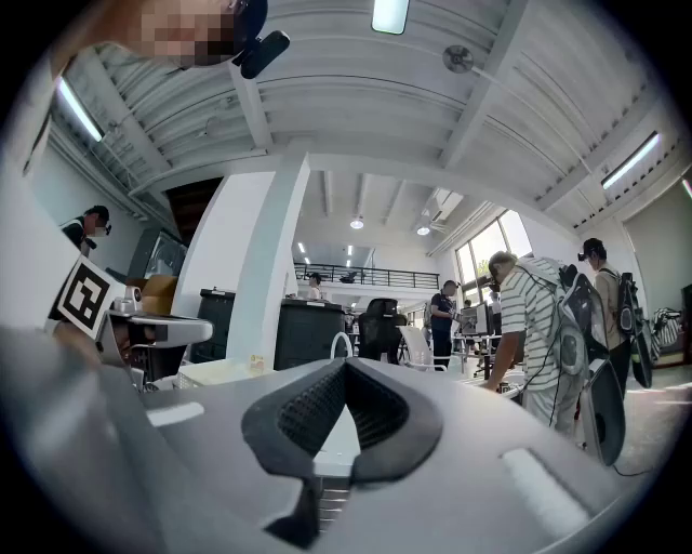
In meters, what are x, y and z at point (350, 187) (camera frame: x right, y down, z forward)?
(0.282, -3.717, 6.294)

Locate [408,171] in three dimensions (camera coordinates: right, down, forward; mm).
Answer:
(675, -1112, 1481)

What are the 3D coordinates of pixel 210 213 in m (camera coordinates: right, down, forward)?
(-1.389, -0.658, 1.354)

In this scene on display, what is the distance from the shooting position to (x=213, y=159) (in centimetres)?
129.9

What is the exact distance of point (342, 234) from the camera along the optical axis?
761.6 cm

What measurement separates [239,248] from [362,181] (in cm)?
538.8

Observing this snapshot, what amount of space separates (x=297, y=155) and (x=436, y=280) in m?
7.966

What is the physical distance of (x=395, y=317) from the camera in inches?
60.33

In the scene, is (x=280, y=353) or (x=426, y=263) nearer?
(x=280, y=353)

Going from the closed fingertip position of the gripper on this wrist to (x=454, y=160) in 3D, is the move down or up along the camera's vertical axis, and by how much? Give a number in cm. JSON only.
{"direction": "up", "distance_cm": 126.2}

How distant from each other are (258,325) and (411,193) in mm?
6786

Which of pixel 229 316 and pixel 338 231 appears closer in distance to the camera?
pixel 229 316

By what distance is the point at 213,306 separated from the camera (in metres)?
1.153

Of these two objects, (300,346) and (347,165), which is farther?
(347,165)

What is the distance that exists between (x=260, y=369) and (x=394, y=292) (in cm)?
677.2

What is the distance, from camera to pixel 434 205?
5295 mm

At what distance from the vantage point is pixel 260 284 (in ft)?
2.989

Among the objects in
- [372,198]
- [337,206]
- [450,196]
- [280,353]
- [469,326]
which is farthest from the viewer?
[337,206]

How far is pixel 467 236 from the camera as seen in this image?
5726 millimetres

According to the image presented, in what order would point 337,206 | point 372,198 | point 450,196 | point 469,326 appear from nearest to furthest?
1. point 469,326
2. point 450,196
3. point 372,198
4. point 337,206

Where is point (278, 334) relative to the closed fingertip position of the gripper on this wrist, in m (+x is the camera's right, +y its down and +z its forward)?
(-0.472, 0.370, 1.003)

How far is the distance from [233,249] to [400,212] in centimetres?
680.5

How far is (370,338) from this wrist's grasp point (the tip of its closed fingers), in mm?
1501

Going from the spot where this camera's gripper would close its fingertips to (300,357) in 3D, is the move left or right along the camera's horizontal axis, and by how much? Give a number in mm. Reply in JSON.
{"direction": "left", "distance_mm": 311}

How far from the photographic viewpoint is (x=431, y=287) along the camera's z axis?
7315 mm

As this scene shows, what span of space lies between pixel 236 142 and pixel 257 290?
1830mm

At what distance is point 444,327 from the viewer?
2100mm
